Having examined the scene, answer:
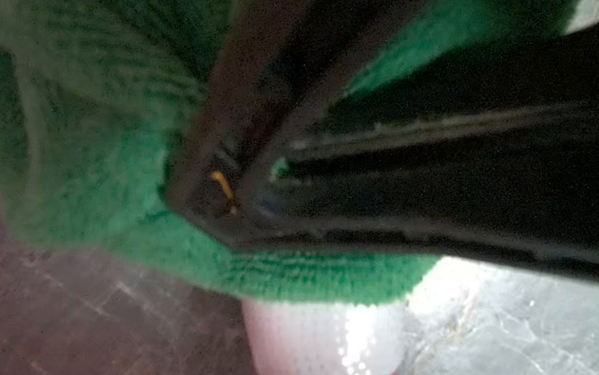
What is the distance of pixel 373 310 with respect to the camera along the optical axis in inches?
3.13

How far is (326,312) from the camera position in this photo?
0.255 ft

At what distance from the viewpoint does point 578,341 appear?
0.11 metres

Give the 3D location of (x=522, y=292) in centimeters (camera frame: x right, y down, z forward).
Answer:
(5.8, 2.5, 10.9)

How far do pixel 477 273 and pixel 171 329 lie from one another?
77 millimetres

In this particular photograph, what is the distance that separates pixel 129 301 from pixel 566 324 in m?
0.11

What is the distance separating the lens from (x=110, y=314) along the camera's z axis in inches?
4.26

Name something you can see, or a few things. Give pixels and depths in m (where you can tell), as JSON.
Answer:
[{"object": "toothpaste tube", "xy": [322, 349], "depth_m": 0.078}, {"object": "green cloth", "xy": [91, 55]}]

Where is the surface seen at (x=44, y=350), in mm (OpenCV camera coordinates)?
(-60, 36, 109)

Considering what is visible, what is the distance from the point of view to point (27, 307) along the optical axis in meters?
0.11

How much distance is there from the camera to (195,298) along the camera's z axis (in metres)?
0.11

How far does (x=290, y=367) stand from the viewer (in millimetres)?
79

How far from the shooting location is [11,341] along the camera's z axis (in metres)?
0.11
